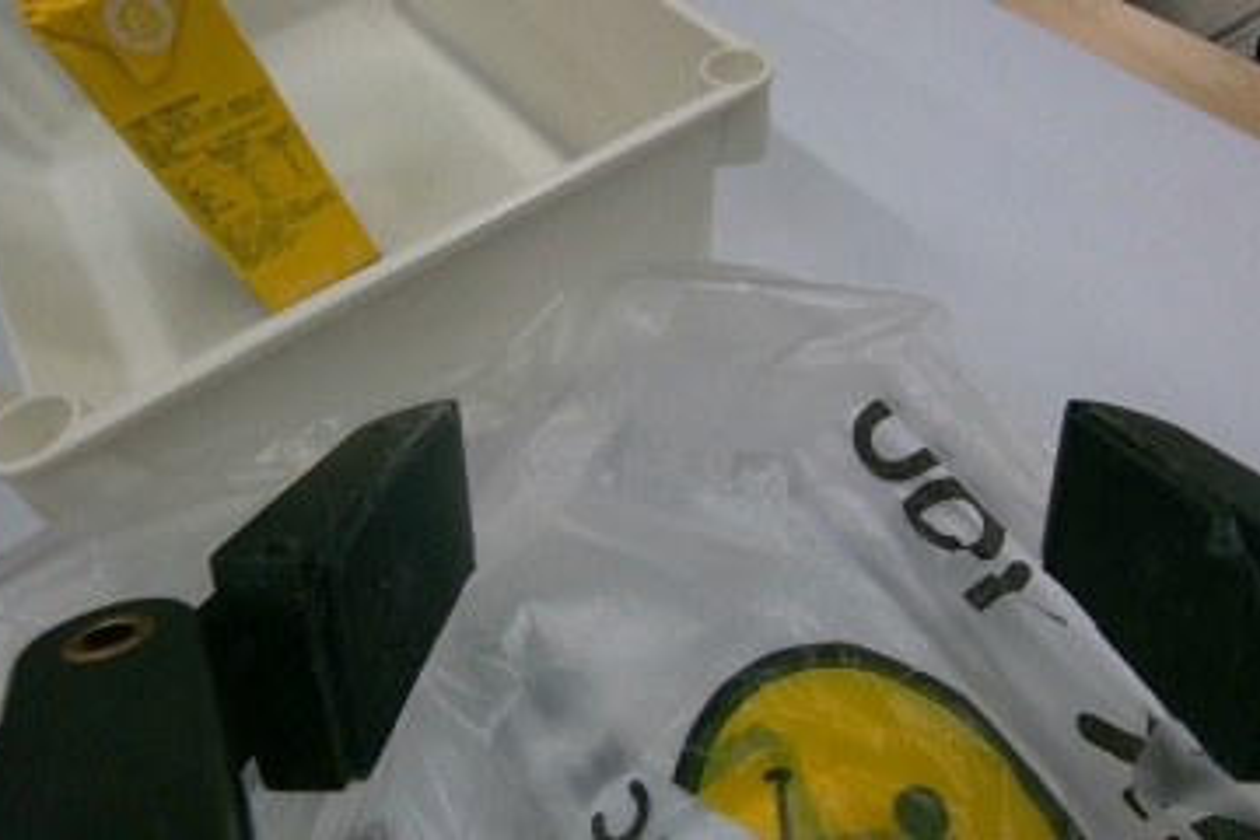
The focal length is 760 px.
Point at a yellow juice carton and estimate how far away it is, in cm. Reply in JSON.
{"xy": [204, 148], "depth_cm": 21.3}
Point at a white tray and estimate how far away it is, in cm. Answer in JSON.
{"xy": [554, 246], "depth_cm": 18.8}
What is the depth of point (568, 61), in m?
0.273
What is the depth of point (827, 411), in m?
0.215
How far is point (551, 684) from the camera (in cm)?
17.9
